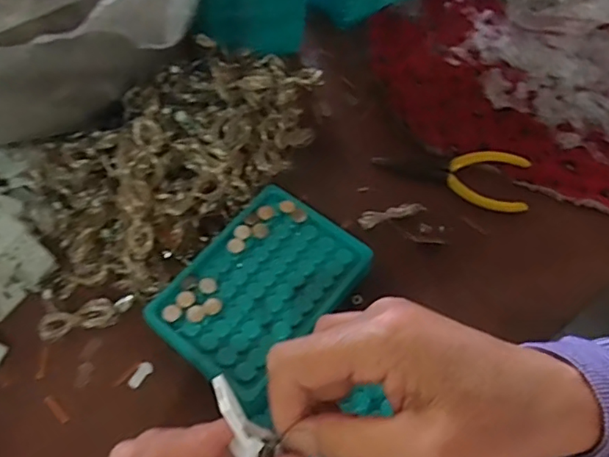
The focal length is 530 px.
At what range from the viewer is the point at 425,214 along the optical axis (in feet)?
1.325

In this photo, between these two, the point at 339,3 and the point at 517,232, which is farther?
the point at 339,3

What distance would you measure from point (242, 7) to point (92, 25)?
0.652ft

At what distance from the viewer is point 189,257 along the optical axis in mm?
393

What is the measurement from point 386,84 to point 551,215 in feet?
0.596

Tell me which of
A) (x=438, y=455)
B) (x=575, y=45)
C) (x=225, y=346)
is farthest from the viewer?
(x=575, y=45)

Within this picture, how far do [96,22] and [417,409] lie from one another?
9.46 inches

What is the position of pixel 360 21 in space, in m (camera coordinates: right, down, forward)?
(0.055, -0.204, 0.525)

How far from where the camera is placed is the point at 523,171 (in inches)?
16.90

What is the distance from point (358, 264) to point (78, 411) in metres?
0.207

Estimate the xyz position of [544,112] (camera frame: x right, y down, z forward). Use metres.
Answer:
(0.211, -0.101, 0.466)

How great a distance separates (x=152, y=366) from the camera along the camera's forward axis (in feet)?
1.181

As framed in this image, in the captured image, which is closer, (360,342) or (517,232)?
(360,342)

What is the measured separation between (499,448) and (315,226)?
21.1cm

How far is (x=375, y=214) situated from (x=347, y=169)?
0.056 meters

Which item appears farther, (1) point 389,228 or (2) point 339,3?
(2) point 339,3

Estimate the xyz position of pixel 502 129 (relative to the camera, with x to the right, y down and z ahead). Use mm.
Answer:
(168, -84, 451)

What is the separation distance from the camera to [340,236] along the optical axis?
379 mm

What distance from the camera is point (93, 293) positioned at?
377 millimetres

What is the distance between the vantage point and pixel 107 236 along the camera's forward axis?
381 millimetres

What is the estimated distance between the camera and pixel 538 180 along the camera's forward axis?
42.7 centimetres

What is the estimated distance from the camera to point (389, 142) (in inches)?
17.60

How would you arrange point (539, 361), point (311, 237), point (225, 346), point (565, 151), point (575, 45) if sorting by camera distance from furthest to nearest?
point (575, 45)
point (565, 151)
point (311, 237)
point (225, 346)
point (539, 361)
